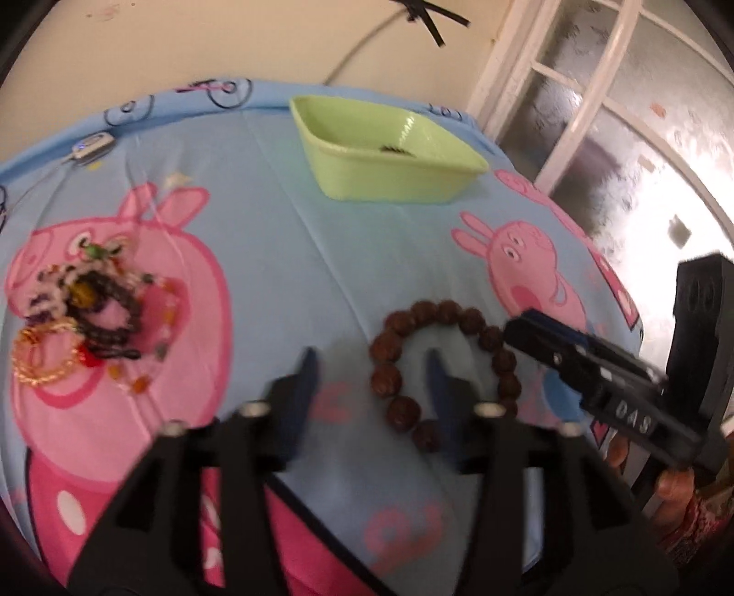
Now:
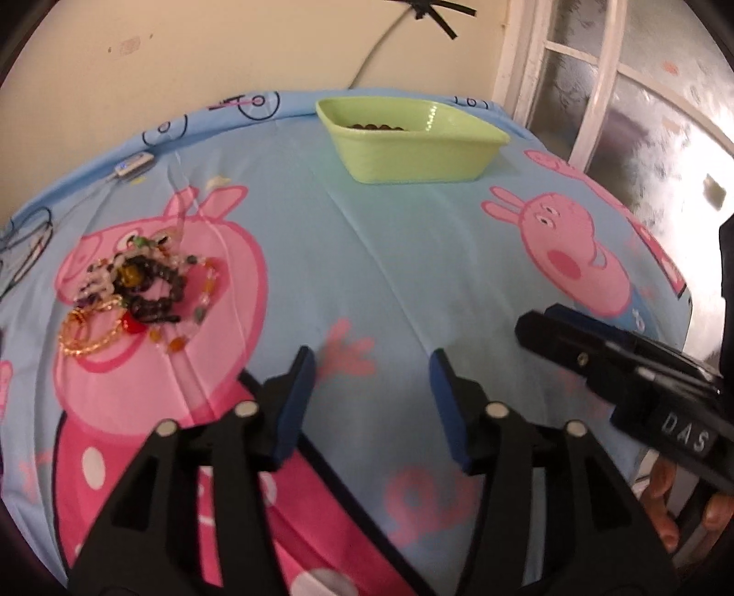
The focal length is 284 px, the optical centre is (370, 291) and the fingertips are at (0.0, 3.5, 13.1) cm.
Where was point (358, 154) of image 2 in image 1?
[332, 170]
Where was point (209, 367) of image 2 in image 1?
[177, 414]
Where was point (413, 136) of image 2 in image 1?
[393, 159]
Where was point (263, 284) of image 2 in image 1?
[227, 315]
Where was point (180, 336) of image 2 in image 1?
[143, 375]
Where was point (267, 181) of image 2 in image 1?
[230, 185]
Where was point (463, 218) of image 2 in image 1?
[429, 249]
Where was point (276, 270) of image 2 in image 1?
[240, 299]
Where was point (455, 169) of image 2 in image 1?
[428, 192]
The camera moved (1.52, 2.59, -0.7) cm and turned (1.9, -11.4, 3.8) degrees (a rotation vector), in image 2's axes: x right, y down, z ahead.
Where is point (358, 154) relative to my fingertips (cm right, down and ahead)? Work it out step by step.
Same point in image 1: (332, 170)
Lens distortion: too large to triangulate
Depth by eye ~ 20.3 cm
Right of the camera ~ -0.9 cm
Down from the camera ~ -10.7 cm
Offset = (right, down, depth) - fingertips = (-0.9, -10.7, 20.3) - (0.0, 3.5, 13.1) = (-0.9, -14.2, 7.2) cm
Would closing now pinch that exact spot? no
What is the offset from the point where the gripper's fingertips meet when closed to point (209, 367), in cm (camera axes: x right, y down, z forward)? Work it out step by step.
Same point in image 1: (177, 414)
Lens distortion: too large to triangulate
Depth by eye ~ 11.4 cm
Right of the camera ~ -7.6 cm
Down from the camera ~ 3.6 cm
Offset = (right, down, depth) - fingertips = (-7.6, 3.6, 11.4) - (0.0, 3.5, 13.1) = (-7.6, 0.1, -1.7) cm
Would closing now pinch that exact spot? no
